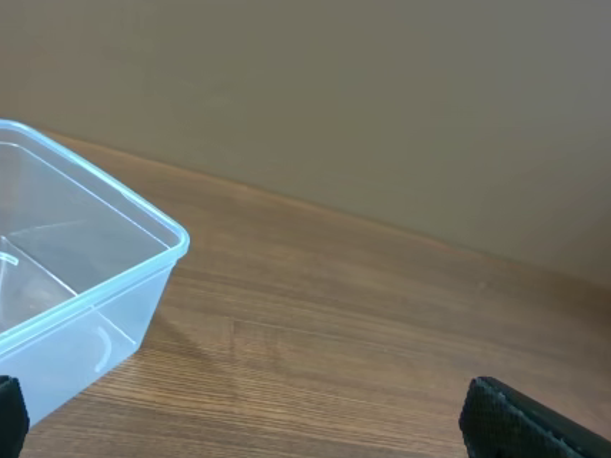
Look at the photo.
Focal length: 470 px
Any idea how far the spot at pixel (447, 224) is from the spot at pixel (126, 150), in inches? ~18.9in
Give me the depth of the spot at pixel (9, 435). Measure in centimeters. Maybe 8.2cm.
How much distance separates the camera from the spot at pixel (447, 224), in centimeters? The camera is 73.4cm from the spot at pixel (447, 224).
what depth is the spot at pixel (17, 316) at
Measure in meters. I'd estimate 0.291m.
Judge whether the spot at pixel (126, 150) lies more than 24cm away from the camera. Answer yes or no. Yes.
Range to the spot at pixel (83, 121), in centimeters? Looks like 54.4cm.
